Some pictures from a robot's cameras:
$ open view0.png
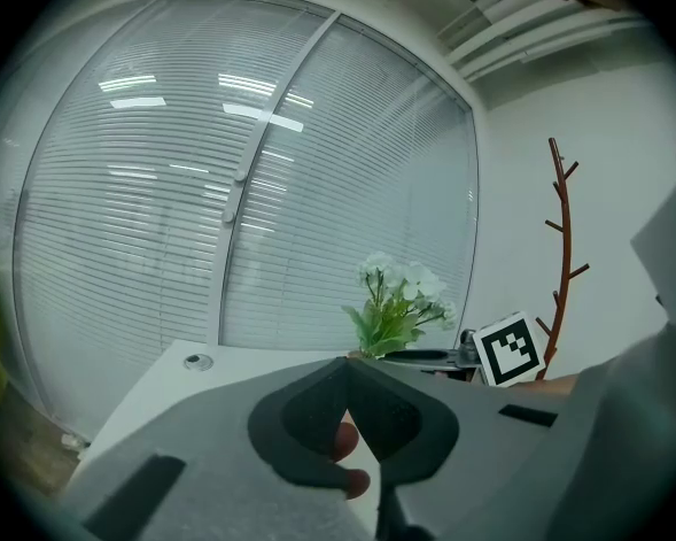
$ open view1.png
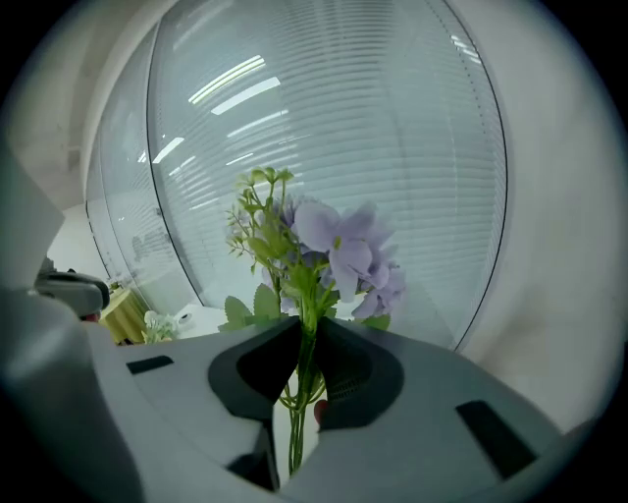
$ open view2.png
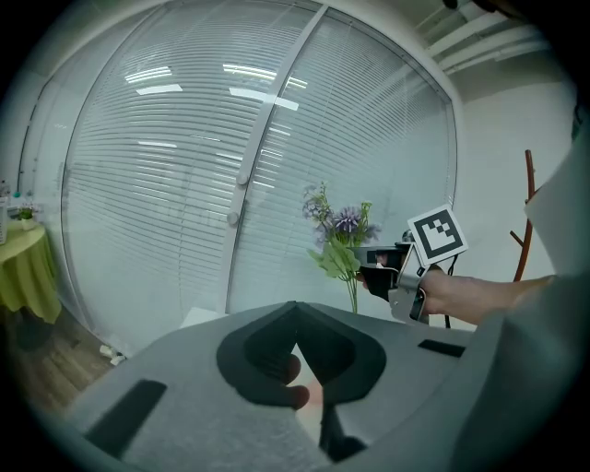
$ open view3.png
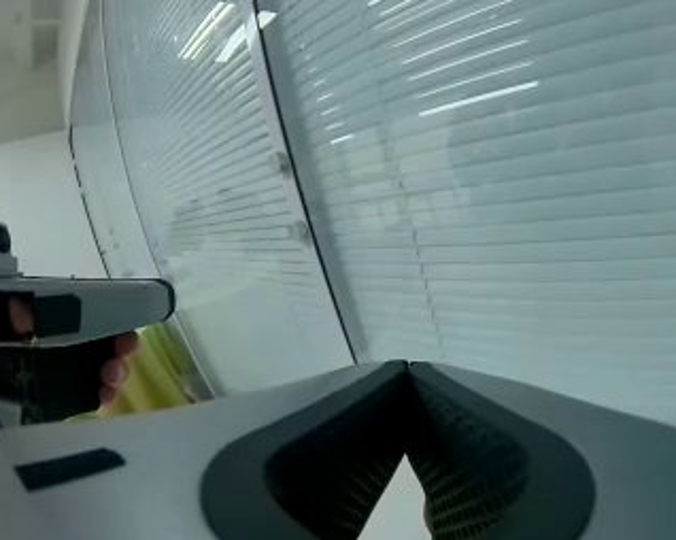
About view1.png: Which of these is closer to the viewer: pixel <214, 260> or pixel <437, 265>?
pixel <437, 265>
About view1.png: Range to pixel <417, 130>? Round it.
21 cm
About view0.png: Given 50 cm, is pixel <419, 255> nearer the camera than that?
no
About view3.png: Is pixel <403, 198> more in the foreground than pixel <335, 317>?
yes
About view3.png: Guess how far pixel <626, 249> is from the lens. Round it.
22 cm
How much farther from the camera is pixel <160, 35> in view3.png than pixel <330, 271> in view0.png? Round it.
14 cm
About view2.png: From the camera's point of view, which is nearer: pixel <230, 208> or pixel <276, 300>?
pixel <230, 208>
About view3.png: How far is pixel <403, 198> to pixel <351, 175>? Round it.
8 cm
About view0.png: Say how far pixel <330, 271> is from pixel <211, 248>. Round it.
33 cm
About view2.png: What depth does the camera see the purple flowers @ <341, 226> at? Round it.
24 cm
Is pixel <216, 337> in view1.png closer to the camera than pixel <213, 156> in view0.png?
yes
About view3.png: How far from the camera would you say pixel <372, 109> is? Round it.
34 cm
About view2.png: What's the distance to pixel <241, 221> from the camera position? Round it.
38 cm
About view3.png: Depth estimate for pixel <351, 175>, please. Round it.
41 cm
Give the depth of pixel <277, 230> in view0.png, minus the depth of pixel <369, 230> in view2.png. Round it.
21 cm
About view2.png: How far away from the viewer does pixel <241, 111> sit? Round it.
31 cm
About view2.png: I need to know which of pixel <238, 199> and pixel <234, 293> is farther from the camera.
pixel <234, 293>
